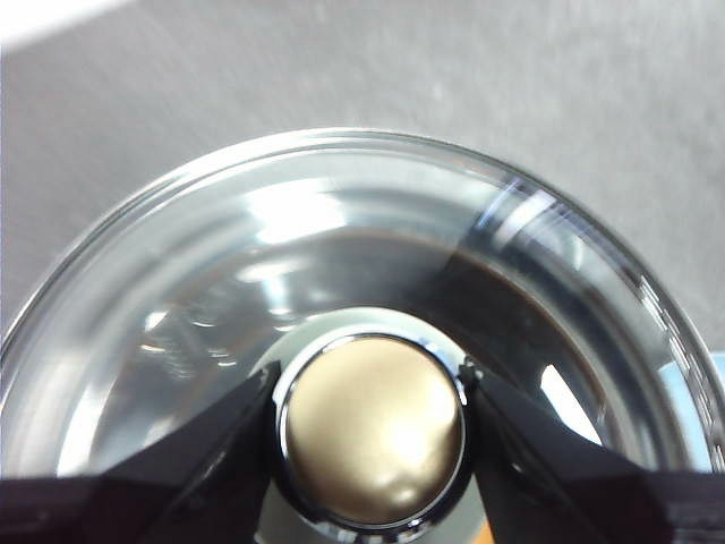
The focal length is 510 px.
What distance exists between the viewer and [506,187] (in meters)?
0.185

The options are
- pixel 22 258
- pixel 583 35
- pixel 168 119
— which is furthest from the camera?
pixel 583 35

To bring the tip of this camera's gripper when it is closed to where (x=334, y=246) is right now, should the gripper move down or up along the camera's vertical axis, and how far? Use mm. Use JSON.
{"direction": "up", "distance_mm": 37}

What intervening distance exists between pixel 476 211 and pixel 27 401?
0.163 meters

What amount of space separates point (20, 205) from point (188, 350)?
11.42 inches

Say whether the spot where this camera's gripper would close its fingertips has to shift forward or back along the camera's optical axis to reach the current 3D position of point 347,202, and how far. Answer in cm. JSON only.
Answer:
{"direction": "forward", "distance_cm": 6.2}

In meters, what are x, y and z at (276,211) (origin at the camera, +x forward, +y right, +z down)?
(0.193, -0.035, -0.023)

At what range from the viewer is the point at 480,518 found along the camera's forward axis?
125 millimetres

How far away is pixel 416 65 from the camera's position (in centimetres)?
49.3

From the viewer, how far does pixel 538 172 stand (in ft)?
1.438

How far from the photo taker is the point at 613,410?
17.7cm

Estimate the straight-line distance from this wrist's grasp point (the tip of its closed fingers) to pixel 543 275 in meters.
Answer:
0.084

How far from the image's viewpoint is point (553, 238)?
0.180 metres

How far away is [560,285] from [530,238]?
0.063 feet

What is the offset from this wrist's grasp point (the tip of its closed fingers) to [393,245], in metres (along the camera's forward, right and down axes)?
(0.065, 0.009, -0.037)

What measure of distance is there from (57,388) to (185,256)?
0.195 feet

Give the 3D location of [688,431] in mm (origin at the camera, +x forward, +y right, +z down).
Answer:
(163, 100, 50)

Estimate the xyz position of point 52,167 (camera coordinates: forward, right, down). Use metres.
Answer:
(0.409, -0.252, -0.084)

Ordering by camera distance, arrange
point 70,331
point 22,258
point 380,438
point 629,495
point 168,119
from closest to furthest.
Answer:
point 629,495
point 380,438
point 70,331
point 22,258
point 168,119

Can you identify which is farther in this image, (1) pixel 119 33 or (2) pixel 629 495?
(1) pixel 119 33

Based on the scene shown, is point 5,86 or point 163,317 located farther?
point 5,86

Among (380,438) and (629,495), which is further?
(380,438)

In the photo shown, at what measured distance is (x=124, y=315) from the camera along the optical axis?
0.182m

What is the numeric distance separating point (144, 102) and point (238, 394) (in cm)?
41.4

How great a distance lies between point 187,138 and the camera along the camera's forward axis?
0.430m

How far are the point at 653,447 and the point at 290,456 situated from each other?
5.06 inches

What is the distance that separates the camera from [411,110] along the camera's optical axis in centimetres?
46.4
